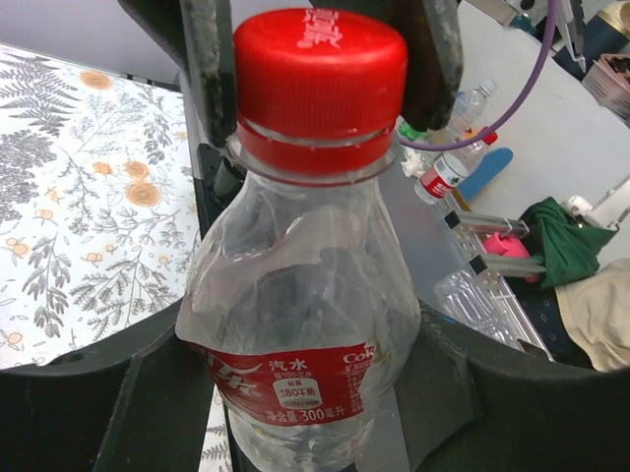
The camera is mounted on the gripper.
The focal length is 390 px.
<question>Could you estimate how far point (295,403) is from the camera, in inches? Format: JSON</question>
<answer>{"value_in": 3.7}</answer>
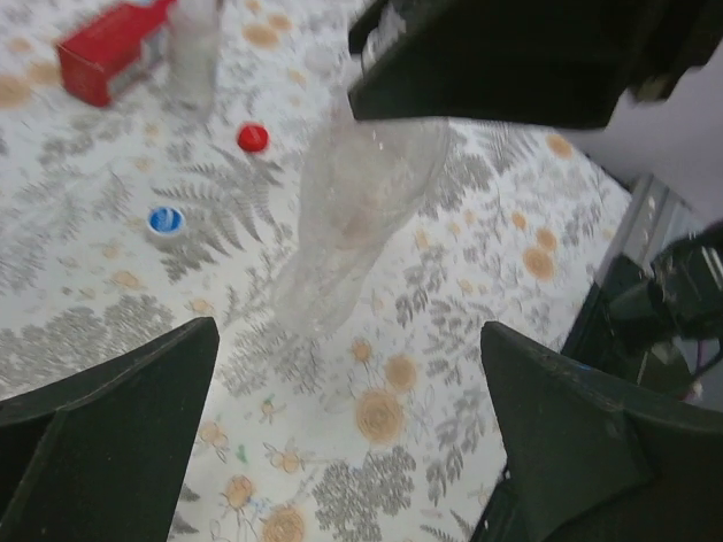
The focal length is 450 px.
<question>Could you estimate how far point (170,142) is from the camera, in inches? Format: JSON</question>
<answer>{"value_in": 15.8}</answer>
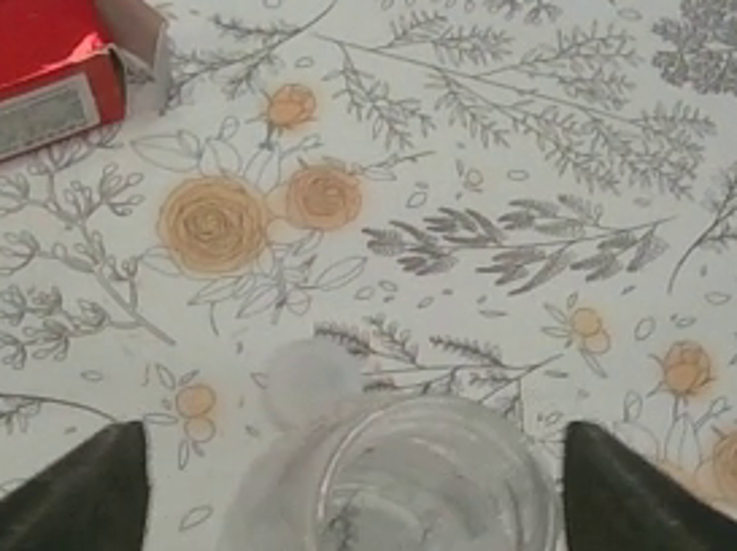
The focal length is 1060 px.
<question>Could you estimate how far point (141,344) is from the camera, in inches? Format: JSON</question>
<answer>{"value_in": 14.2}</answer>
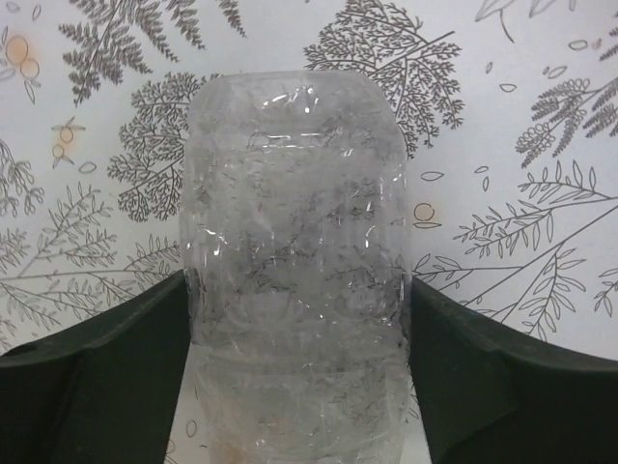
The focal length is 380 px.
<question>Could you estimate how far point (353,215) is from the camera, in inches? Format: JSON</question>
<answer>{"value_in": 5.9}</answer>
